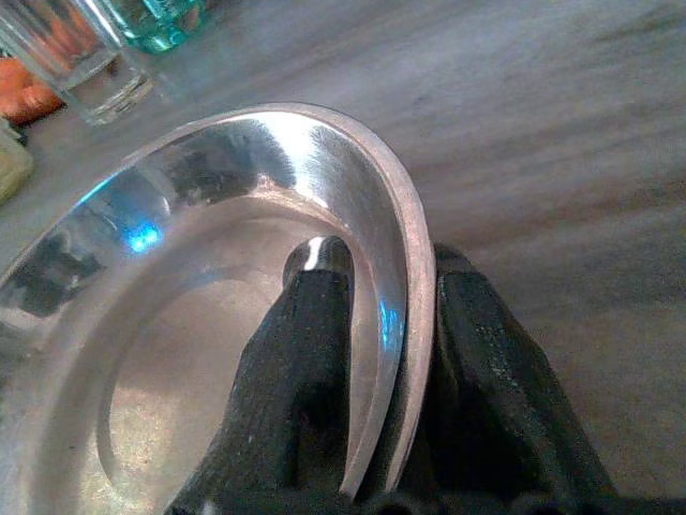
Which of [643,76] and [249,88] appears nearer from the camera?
[643,76]

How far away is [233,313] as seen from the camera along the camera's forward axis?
0.15 meters

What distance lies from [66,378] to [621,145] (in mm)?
192

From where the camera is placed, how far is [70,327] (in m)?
0.17

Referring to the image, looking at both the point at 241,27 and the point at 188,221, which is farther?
the point at 241,27

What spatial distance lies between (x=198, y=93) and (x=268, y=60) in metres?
0.05

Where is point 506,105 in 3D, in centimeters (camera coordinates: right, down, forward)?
(5.1, -4.6, 13.7)

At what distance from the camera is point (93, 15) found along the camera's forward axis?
0.28 m

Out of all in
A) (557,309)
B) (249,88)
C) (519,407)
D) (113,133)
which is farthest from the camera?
(113,133)

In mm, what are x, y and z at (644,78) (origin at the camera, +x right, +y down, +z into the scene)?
(83, -47, 119)

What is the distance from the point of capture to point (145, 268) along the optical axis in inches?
6.88

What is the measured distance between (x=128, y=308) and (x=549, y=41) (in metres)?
0.18

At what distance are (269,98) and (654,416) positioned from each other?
19.6 centimetres

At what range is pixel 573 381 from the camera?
0.07 meters

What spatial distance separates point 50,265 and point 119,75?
0.19 meters

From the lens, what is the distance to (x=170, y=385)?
143 millimetres

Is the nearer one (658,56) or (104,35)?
(658,56)

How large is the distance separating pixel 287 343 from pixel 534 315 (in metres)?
0.05

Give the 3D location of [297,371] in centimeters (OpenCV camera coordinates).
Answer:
(-0.7, 1.7, 6.1)

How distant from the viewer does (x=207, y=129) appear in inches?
5.87

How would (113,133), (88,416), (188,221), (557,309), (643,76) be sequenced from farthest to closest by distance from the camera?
(113,133)
(188,221)
(88,416)
(643,76)
(557,309)

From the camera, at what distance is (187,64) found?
0.31m

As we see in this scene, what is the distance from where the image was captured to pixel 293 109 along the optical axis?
0.432 ft
